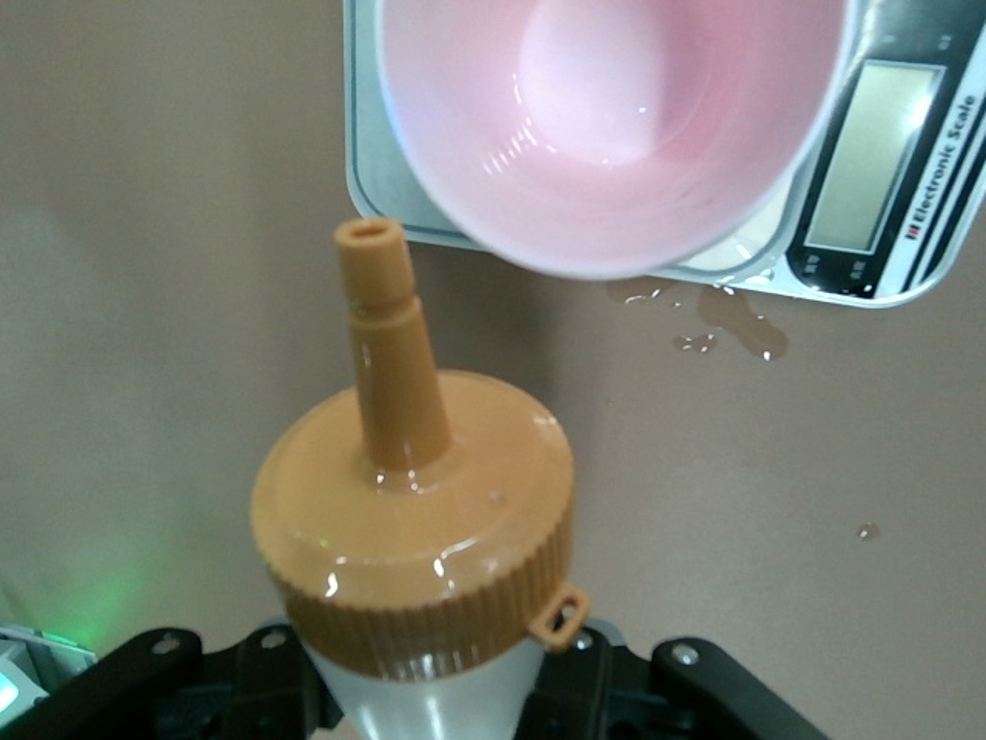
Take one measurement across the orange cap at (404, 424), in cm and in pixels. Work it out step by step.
Actual size: about 6.8 cm
Edge pixels: (381, 219), (433, 677)
Size in the image = sqrt((433 - 381)^2 + (677 - 219)^2) = 461 px
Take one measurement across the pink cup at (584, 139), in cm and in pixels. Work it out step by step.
Actual size: about 8.1 cm
Edge pixels: (399, 139), (814, 139)
Size in the image = 814 - 399 = 415 px
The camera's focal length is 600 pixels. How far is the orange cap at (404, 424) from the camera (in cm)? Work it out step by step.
Depth = focal length * actual size / size in the image = 600 * 6.8 / 461 = 8.9 cm
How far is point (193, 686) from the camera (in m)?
0.102
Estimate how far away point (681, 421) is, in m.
0.255
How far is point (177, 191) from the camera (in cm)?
26.1
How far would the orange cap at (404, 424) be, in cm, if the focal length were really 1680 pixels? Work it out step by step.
Depth = focal length * actual size / size in the image = 1680 * 6.8 / 461 = 24.8 cm
